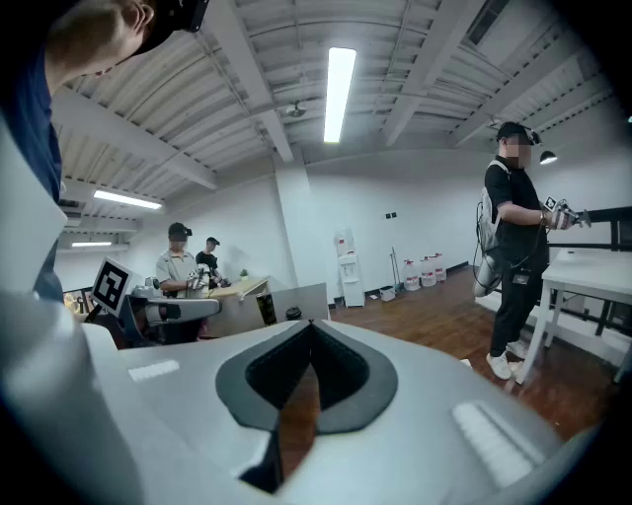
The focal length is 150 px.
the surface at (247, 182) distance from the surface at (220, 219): 0.84 m
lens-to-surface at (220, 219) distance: 2.47 m
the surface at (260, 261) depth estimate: 2.49 m
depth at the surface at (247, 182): 2.39 m
